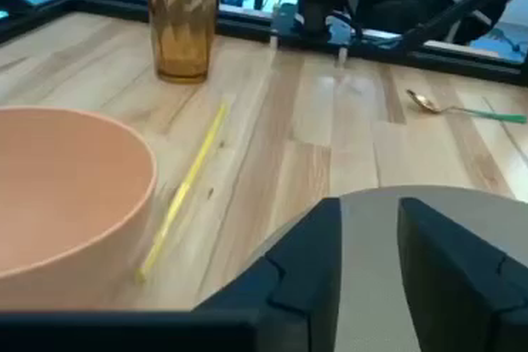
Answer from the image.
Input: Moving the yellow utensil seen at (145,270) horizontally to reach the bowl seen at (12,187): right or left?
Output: left
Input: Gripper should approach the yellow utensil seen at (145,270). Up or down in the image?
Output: down
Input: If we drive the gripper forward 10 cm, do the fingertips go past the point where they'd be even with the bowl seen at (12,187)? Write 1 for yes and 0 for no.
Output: 0
